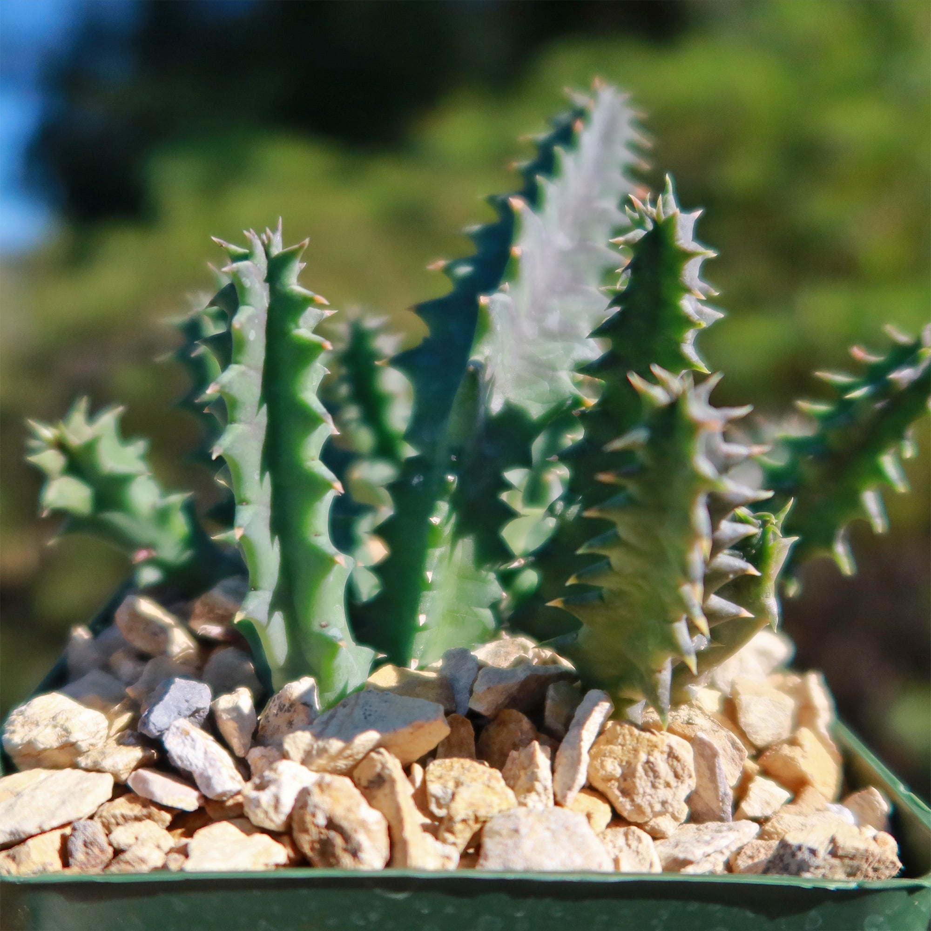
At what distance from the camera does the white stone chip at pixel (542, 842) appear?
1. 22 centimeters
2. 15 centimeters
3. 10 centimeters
2
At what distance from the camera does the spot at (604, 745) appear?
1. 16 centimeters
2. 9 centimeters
1
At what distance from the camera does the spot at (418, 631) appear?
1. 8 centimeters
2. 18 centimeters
2
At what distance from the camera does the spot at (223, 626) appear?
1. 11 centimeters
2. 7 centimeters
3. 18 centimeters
3
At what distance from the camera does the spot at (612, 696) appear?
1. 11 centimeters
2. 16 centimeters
2
